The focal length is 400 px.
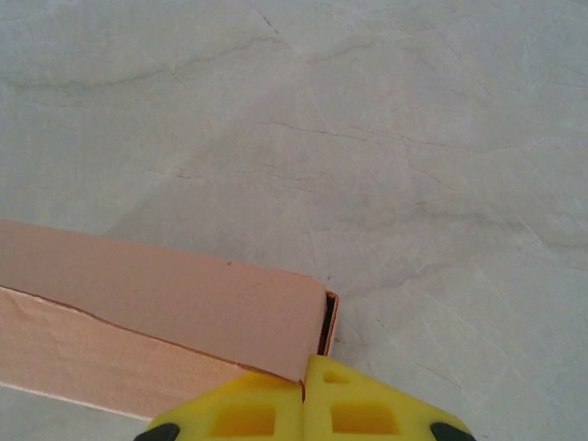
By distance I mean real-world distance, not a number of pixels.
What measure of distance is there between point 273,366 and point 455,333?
0.14m

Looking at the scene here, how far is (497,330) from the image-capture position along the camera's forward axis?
194 millimetres

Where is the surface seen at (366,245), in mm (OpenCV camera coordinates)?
(39, 13, 213)

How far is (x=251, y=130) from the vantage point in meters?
0.24

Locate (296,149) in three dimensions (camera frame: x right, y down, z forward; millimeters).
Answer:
(1, -41, 232)

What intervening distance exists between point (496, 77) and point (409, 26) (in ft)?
0.20

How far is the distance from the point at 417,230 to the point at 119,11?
0.803 ft

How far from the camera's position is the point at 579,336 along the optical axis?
0.19 metres

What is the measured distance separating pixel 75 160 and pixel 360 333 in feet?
0.65

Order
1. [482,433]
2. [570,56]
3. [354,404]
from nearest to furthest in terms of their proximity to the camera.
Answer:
[354,404], [482,433], [570,56]

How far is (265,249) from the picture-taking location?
218mm

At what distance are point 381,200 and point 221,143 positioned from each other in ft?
0.33

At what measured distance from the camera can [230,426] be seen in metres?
0.07

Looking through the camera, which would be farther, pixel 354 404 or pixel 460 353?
pixel 460 353

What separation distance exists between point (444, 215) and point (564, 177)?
67 mm

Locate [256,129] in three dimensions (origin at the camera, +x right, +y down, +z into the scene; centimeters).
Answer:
(-2.2, -5.4, 23.9)

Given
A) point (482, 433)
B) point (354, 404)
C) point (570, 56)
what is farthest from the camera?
point (570, 56)

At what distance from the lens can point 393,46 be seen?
24.4 centimetres

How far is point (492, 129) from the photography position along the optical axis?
0.22 m

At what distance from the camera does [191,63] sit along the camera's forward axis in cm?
25.7

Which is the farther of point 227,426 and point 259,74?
point 259,74

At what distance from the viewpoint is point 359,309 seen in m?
0.20

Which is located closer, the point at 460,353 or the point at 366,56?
the point at 460,353
